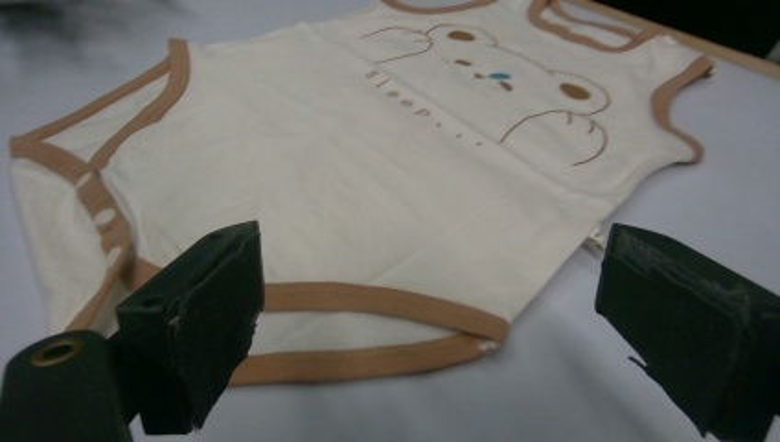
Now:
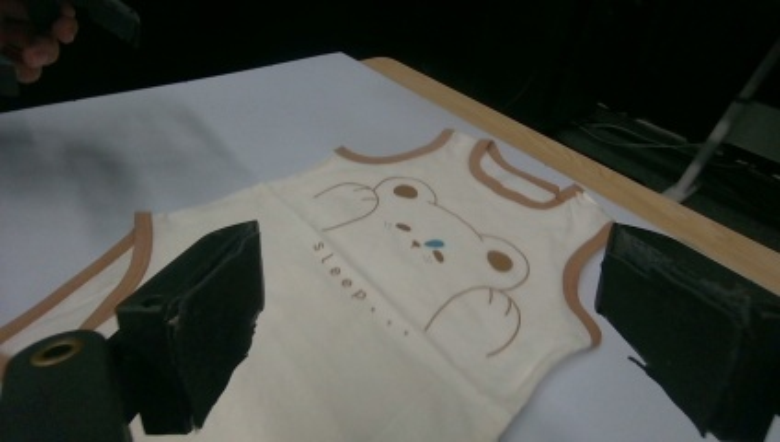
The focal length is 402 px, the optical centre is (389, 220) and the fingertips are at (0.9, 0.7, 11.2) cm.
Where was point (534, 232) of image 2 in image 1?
[611, 70]
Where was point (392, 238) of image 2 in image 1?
[452, 71]
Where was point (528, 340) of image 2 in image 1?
[618, 152]
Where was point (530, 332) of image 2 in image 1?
[620, 146]
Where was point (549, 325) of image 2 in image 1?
[640, 141]
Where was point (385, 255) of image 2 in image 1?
[446, 83]
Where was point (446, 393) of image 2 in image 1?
[532, 191]
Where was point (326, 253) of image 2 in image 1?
[381, 79]
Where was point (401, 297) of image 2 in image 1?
[469, 116]
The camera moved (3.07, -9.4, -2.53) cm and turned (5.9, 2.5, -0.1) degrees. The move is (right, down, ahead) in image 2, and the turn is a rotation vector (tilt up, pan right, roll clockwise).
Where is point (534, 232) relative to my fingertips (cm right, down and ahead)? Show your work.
Same point in image 1: (611, 70)
Lens distortion: small
Corrected for the turn = (611, 70) rotated by (-5.9, -2.5, 0.1) degrees = (582, 119)
Parallax in y = 119 - 232 = -113 px
Pixels from centre = 119 - 220 = -101 px
Depth = (focal length * move down - pixels from centre * move ahead) / parallax = (402 * (-9.4) - (-101) * (-2.53)) / (-113) = (-3778.8 - 255.53) / (-113) = -4034.33 / (-113) = 35.7 cm
Right of the camera = (x - centre x) * depth / focal length = (534 - 389) * 35.7 / 402 = 12.9 cm
Down from the camera = (y - centre y) * depth / focal length = (232 - 220) * 35.7 / 402 = 1.1 cm
Offset = (right, down, depth) - fingertips = (12.9, 1.1, 35.7) - (0.9, 0.7, 11.2) = (12.0, 0.4, 24.5) cm
Between the fingers? no
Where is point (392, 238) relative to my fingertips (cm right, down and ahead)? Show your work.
Same point in image 1: (452, 71)
Lens distortion: small
Corrected for the turn = (452, 71) rotated by (-5.9, -2.5, 0.1) degrees = (433, 117)
Parallax in y = 117 - 238 = -121 px
Pixels from centre = 117 - 220 = -103 px
Depth = (focal length * move down - pixels from centre * move ahead) / parallax = (402 * (-9.4) - (-103) * (-2.53)) / (-121) = (-3778.8 - 260.59) / (-121) = -4039.39 / (-121) = 33.4 cm
Right of the camera = (x - centre x) * depth / focal length = (392 - 389) * 33.4 / 402 = 0.2 cm
Down from the camera = (y - centre y) * depth / focal length = (238 - 220) * 33.4 / 402 = 1.5 cm
Offset = (right, down, depth) - fingertips = (0.2, 1.5, 33.4) - (0.9, 0.7, 11.2) = (-0.7, 0.8, 22.2) cm
Between the fingers? no
